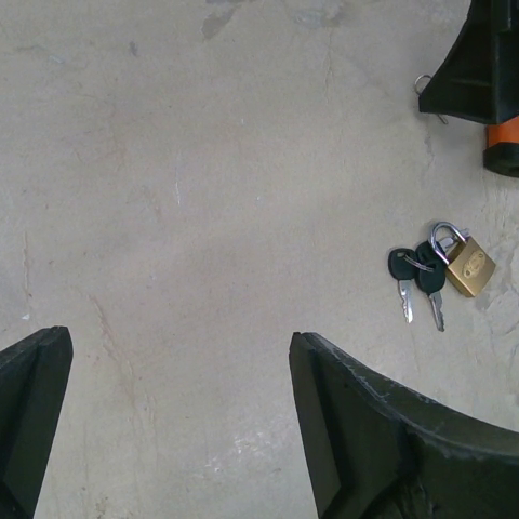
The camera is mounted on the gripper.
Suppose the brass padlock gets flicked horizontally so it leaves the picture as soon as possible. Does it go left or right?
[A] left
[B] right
[B]
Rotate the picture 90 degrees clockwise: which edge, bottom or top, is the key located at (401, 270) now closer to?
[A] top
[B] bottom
[B]
